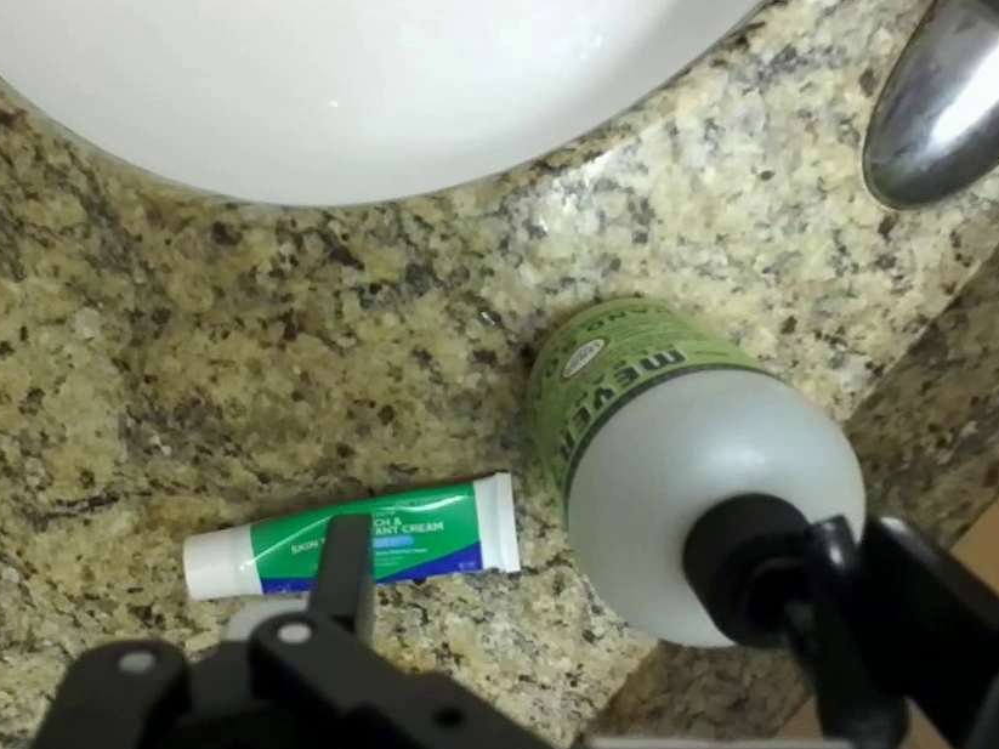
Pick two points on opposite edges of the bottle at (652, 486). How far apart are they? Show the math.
Real size: about 6.1 cm
Opposite edges: (579, 563), (765, 370)
Size in pixels = sqrt((765 - 579)^2 + (563 - 370)^2) = 268 px
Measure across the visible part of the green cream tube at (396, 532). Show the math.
Real size: about 11.4 cm
Opposite edges: (183, 552), (515, 521)
Size in pixels = sqrt((515 - 183)^2 + (552 - 521)^2) = 333 px
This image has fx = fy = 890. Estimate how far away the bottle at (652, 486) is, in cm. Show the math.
Depth = focal length * real size / size in pixels = 890 * 6.1 / 268 = 20.3 cm
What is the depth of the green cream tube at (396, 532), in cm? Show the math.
Depth = focal length * real size / size in pixels = 890 * 11.4 / 333 = 30.5 cm
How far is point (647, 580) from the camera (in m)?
0.196
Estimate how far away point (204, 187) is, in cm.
28.6
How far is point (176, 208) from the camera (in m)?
0.285
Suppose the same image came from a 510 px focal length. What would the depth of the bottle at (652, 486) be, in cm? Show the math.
Depth = focal length * real size / size in pixels = 510 * 6.1 / 268 = 11.6 cm
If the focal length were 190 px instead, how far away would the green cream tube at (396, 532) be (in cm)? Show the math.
Depth = focal length * real size / size in pixels = 190 * 11.4 / 333 = 6.5 cm
